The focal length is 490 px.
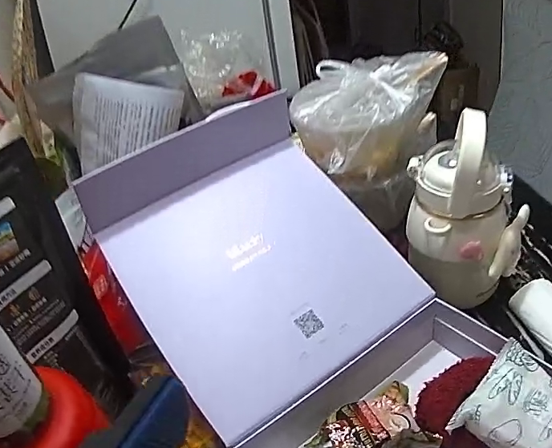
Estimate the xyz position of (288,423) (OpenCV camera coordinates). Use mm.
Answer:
(5, 152, 357)

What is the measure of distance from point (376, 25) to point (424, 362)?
11.508 feet

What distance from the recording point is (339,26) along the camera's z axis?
3.769 metres

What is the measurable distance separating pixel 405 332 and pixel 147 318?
21.8 centimetres

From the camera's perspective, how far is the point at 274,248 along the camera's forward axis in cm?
43.1

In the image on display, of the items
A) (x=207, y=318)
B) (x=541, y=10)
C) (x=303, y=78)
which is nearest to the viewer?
(x=207, y=318)

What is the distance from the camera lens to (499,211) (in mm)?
409

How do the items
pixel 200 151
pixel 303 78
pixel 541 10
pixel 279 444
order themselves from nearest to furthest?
pixel 279 444 → pixel 200 151 → pixel 541 10 → pixel 303 78

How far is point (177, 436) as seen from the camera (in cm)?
11.0

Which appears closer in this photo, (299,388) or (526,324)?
(299,388)

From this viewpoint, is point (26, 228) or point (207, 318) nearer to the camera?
point (26, 228)

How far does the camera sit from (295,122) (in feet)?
1.697

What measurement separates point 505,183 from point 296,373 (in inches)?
9.48

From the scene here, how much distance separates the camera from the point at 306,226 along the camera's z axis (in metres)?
0.446

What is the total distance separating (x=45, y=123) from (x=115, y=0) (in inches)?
16.46

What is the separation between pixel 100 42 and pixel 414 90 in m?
0.360

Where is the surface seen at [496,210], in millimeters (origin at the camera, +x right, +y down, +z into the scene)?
(194, -13, 406)

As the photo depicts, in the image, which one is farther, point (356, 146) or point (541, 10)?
point (541, 10)

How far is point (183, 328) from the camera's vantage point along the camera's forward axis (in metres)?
0.382

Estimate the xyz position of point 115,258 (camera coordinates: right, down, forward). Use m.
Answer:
(-0.140, 0.029, 0.413)

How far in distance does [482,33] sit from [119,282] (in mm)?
2153

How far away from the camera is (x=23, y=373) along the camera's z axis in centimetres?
24.6

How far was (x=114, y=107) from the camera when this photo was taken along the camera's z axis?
51.9 centimetres
